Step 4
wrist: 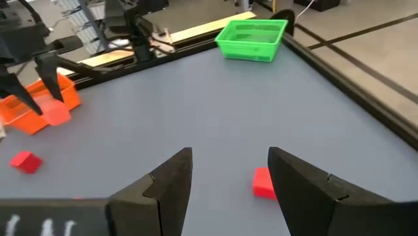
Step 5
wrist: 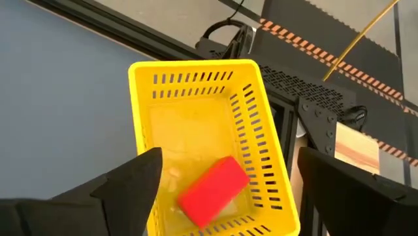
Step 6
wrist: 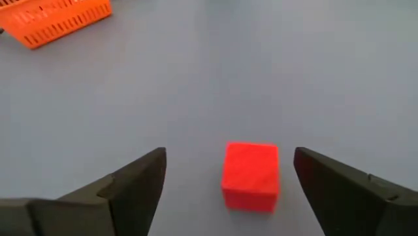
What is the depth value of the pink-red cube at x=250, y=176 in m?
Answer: 0.112 meters
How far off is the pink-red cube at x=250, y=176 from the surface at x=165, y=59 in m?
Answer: 0.172 meters
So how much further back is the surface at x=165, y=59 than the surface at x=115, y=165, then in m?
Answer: 0.076 meters
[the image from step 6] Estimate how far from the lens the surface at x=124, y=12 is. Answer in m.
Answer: 0.324 meters
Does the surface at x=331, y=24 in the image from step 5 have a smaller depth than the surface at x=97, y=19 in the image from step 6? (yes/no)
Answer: no
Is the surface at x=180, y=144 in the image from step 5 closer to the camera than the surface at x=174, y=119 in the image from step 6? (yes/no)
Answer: no
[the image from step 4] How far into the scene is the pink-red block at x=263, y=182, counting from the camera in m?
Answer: 0.272 meters
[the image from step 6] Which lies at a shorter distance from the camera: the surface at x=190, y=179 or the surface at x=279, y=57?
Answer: the surface at x=190, y=179
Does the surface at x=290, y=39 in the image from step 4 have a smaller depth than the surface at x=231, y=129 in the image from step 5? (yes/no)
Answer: no
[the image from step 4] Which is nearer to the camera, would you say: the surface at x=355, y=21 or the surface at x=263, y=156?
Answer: the surface at x=263, y=156
